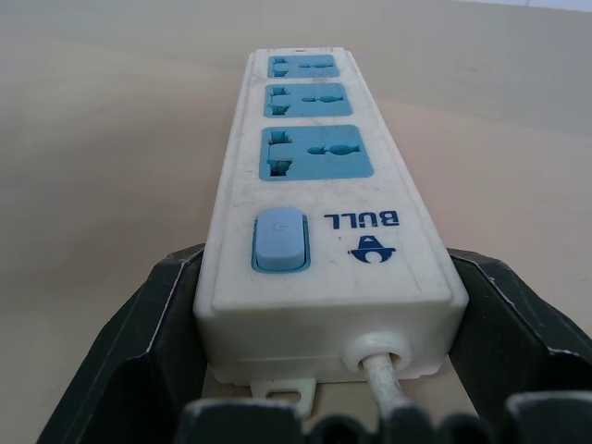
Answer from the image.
### If someone subtracted the length of the blue switch at (280, 249) from the length of the power strip at (329, 273) and got a positive number, did they make an error? Format: JSON
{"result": "no"}

### In a smallest-to-largest lineup, would putting the power strip at (329, 273) before the blue switch at (280, 249) be a mistake? Format: JSON
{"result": "yes"}

